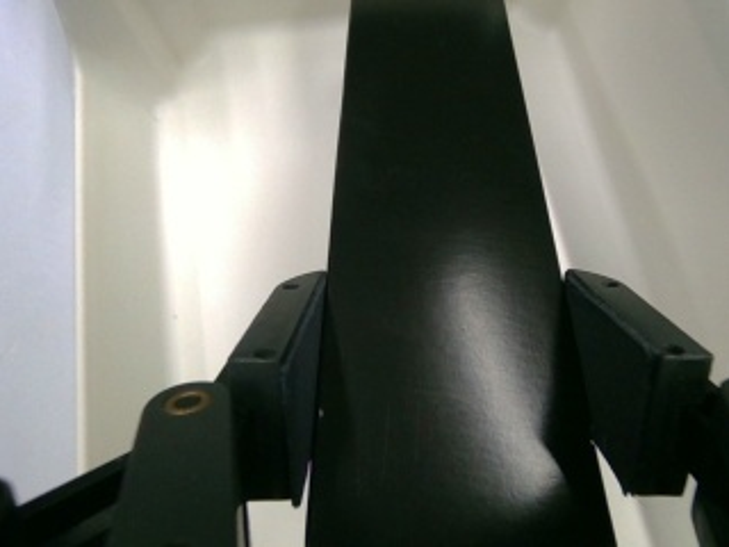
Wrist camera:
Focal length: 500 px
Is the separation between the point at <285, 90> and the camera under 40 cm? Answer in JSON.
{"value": true}
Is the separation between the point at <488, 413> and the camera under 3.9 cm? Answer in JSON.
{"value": false}
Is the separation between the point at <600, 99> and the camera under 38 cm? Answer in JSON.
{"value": true}
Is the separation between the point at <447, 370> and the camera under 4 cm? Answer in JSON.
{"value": false}
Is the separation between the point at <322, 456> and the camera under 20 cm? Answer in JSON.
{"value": true}
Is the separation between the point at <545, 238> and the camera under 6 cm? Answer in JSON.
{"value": false}
